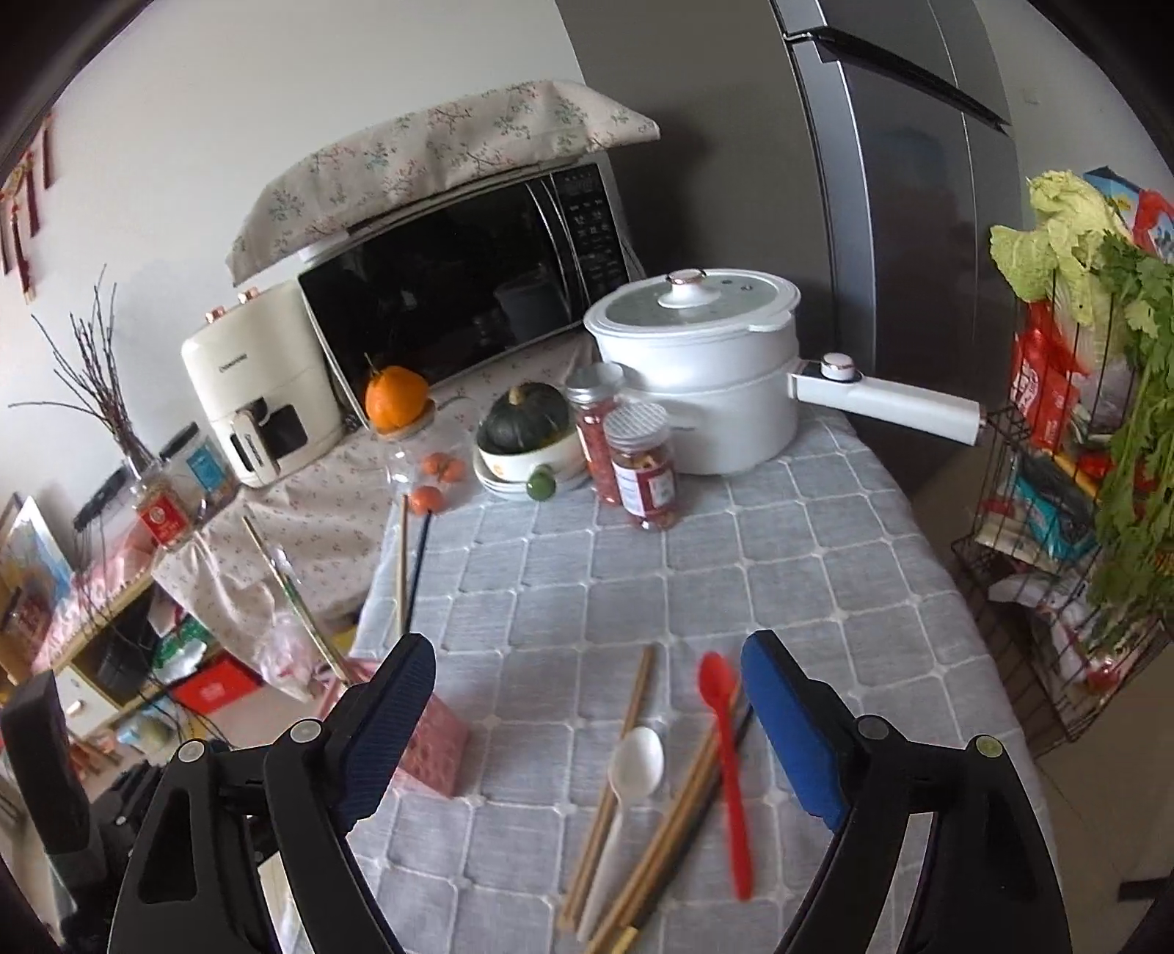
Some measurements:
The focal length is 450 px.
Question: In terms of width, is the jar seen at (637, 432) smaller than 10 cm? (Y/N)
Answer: Y

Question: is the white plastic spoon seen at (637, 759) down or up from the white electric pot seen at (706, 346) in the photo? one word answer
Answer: Down

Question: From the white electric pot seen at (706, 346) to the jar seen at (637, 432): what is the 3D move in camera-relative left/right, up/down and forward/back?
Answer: Left 6.1 cm, down 7.7 cm and forward 1.1 cm

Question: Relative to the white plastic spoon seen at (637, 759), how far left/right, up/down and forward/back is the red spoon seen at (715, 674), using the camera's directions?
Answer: Right 6.0 cm, up 5.0 cm and forward 3.5 cm

